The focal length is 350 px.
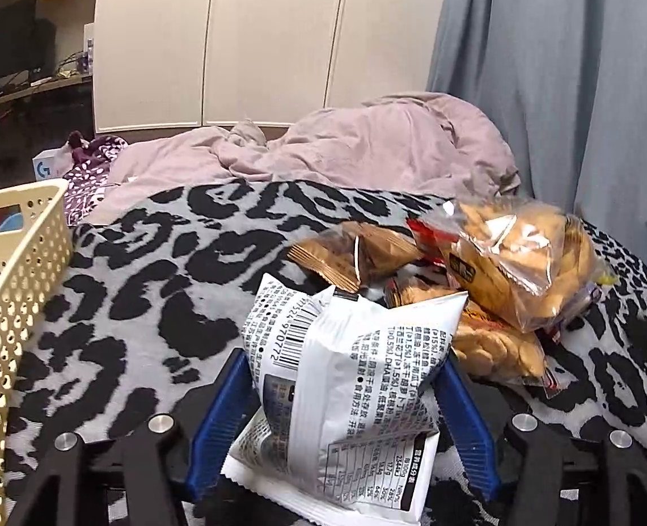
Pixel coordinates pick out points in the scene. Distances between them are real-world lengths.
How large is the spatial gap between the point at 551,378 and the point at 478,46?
1.310 meters

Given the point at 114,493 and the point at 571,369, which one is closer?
the point at 114,493

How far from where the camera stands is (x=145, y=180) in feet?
2.101

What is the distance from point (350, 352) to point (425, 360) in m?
0.023

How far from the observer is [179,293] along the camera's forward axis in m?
0.205

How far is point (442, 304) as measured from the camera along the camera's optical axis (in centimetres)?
11.2

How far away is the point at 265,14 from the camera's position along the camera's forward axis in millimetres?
963

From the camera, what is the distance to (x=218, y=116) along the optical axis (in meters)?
1.160

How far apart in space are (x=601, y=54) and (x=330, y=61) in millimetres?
902

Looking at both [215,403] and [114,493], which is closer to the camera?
[215,403]

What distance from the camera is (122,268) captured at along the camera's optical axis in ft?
0.696

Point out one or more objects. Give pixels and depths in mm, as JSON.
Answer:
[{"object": "white snack bag", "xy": [344, 405], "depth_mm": 94}, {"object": "pink duvet", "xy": [372, 144], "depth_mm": 851}, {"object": "brown packet", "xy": [344, 252], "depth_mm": 230}]

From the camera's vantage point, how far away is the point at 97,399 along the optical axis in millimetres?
137

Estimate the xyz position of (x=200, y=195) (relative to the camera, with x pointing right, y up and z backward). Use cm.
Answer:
(-11.9, 6.5, -31.8)

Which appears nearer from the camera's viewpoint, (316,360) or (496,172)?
(316,360)

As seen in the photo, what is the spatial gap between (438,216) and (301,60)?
3.698 ft

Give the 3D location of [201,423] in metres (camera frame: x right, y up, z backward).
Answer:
(-0.030, -0.038, -0.074)

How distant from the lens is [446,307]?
0.364ft
